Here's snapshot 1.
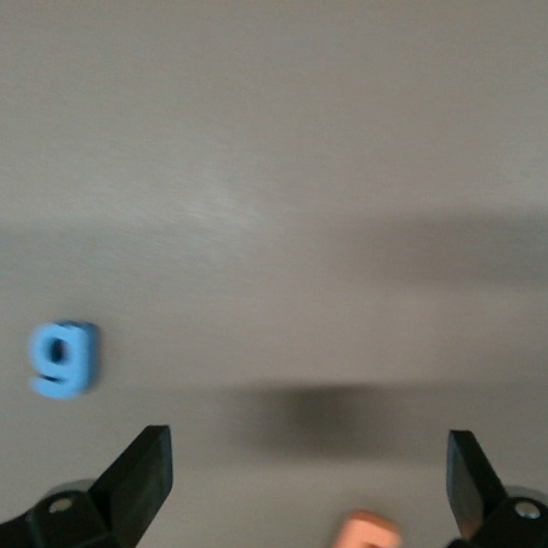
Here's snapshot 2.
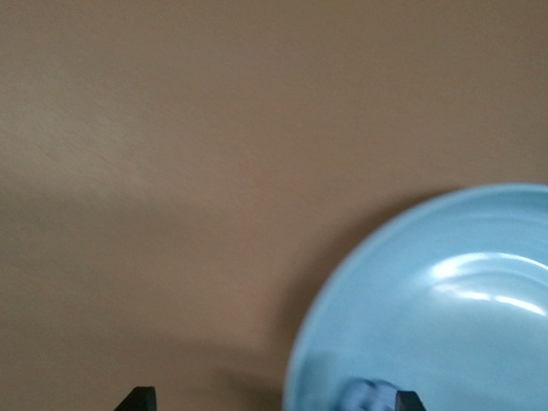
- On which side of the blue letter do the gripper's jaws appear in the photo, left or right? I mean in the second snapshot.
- Left
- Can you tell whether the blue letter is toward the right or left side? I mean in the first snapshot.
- Left
